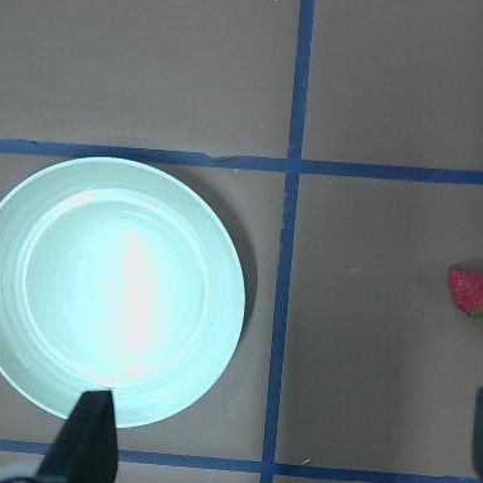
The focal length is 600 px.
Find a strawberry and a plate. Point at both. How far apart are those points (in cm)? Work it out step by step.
Strawberry: pixel (474, 289), depth ≈ 41.1 cm
Plate: pixel (107, 276), depth ≈ 44.0 cm
Gap across the image ≈ 25.9 cm
Depth gap = 44.0 - 41.1 = 2.9 cm
Total distance = sqrt(gap across the image^2 + depth gap^2) = sqrt(25.9^2 + 2.9^2) = 26.1 cm
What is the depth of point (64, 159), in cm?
43.1
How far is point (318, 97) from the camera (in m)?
0.415
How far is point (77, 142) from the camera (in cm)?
42.8
